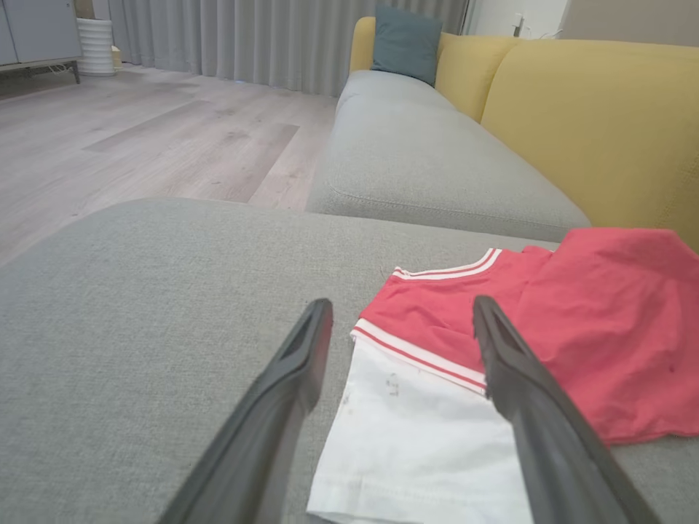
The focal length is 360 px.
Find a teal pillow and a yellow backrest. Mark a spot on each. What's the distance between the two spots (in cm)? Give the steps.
Teal pillow: at (405, 53), depth ≈ 239.7 cm
Yellow backrest: at (686, 137), depth ≈ 57.6 cm
Gap across the image ≈ 137.7 cm
Depth gap = 239.7 - 57.6 = 182.1 cm
Distance = sqrt(gap across the image^2 + depth gap^2) = sqrt(137.7^2 + 182.1^2) = 228.3 cm
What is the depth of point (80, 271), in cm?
27.6
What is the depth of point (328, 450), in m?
0.185
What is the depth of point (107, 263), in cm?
28.8
